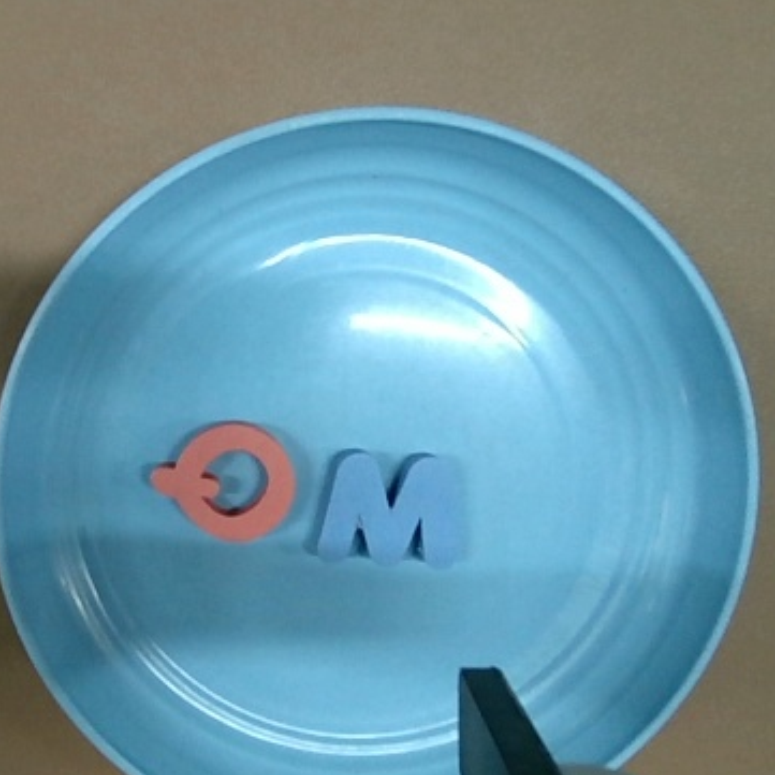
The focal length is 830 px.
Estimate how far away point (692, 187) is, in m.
0.232
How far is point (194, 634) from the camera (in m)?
0.238
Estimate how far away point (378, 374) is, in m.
0.232
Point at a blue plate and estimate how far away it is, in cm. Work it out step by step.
Position in the image: (610, 290)
Opposite edges: (31, 654), (714, 302)
Apparent size = sqrt((714 - 31)**2 + (654 - 302)**2) = 768 px
Physical size ~ 19.7 cm
Distance = focal length * physical size / apparent size = 830 * 19.7 / 768 = 21.3 cm
